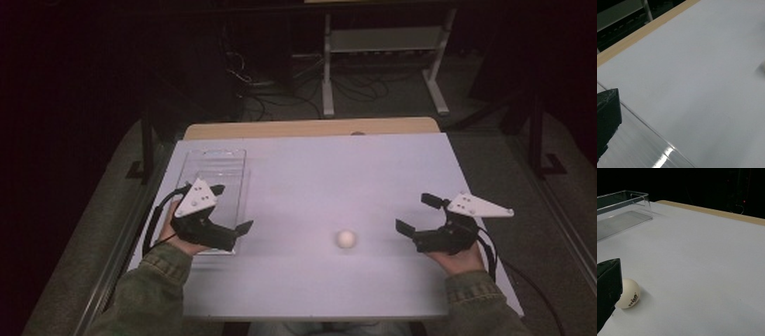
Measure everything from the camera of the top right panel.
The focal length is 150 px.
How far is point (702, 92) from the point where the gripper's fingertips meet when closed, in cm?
18.2

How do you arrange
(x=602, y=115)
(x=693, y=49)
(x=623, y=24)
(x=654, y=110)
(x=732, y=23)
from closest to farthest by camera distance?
1. (x=602, y=115)
2. (x=654, y=110)
3. (x=693, y=49)
4. (x=732, y=23)
5. (x=623, y=24)

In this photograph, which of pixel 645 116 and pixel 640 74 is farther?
pixel 640 74

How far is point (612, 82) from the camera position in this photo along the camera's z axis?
35.6cm

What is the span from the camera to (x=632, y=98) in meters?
0.311

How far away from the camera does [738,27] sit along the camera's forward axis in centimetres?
41.8

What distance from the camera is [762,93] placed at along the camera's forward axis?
0.878 feet

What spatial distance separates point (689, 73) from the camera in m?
0.333

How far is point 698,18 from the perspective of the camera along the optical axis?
19.35 inches

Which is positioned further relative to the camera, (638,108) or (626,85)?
(626,85)

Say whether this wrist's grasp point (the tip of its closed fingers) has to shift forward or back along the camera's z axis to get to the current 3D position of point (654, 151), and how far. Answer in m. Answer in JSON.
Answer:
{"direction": "forward", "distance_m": 0.117}

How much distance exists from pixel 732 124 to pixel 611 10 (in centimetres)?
191.6

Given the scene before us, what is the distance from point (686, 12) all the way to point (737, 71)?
0.328m

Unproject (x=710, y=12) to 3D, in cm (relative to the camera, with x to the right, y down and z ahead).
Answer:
(10.0, -24.0, 50.5)

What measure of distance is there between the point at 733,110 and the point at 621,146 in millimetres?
192

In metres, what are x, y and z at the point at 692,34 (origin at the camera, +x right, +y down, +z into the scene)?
(0.033, -0.141, 0.435)

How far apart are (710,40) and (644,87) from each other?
0.691ft

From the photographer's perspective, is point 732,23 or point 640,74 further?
point 732,23

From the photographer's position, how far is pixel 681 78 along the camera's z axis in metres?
0.327

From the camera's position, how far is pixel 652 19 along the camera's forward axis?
206.9cm

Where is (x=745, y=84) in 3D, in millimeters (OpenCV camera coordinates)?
(121, 2, 287)

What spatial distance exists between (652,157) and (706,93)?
0.474 ft

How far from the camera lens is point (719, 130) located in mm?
237

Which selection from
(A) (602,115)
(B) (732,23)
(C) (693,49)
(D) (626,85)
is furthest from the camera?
(B) (732,23)

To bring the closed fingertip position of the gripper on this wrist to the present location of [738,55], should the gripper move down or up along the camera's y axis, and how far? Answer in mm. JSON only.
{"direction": "up", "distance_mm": 72}

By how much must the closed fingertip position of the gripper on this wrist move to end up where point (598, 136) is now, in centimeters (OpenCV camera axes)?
(-4.8, 1.6, -4.5)

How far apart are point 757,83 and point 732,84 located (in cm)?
4.6
